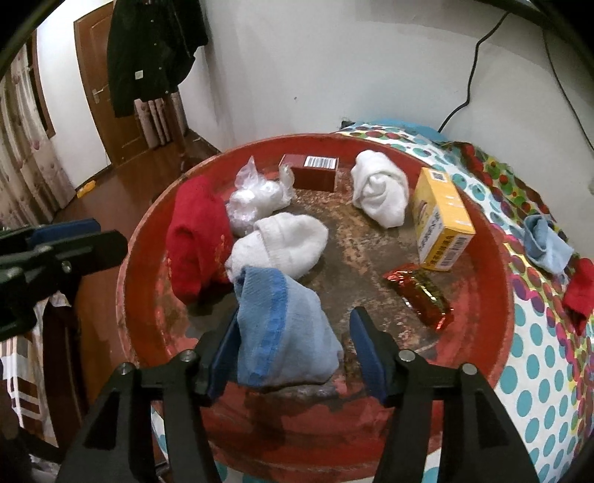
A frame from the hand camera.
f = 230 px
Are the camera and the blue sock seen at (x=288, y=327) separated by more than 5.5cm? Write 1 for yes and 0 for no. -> 1
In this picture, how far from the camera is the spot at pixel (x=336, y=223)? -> 21.4cm.
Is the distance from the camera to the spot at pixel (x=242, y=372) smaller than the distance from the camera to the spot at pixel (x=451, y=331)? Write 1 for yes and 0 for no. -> 1
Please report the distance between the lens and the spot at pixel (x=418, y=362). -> 6.9cm.
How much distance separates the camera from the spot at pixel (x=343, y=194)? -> 24.0cm.
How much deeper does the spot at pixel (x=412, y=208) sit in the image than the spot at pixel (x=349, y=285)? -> 4.7cm.
